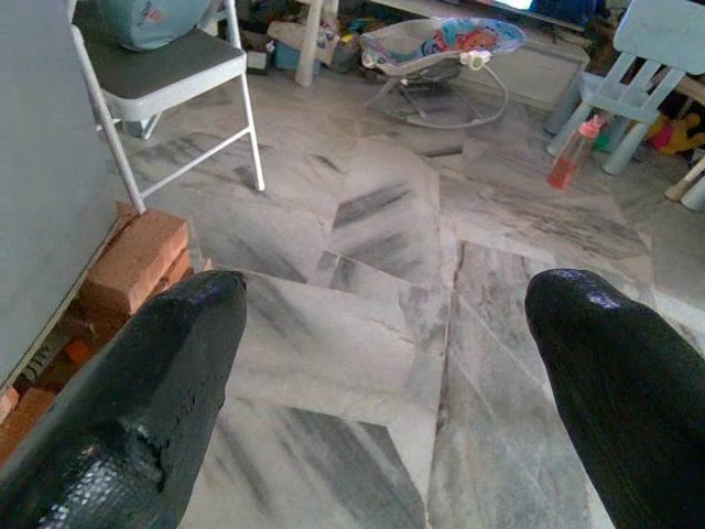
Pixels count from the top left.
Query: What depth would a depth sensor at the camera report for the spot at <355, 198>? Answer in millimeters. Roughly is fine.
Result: 1383mm
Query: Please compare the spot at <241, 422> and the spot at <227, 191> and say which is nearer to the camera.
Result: the spot at <241, 422>
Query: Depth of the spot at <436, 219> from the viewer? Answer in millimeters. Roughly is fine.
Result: 1397mm
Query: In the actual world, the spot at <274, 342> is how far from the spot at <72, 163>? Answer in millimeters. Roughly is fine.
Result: 521mm
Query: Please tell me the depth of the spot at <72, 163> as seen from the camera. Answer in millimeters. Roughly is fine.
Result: 630mm
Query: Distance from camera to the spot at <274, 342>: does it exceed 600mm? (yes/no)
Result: yes
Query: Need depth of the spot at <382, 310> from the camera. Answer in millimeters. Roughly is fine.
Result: 1095mm
